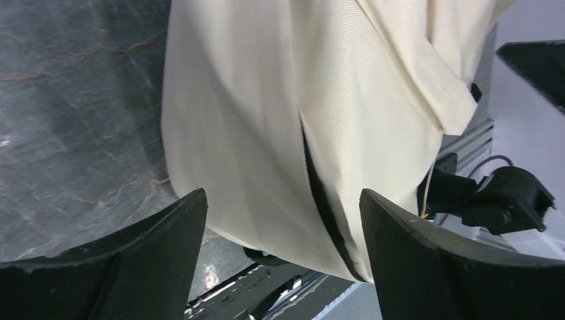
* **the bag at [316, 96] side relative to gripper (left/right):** right
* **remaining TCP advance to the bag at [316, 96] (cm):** 6.1
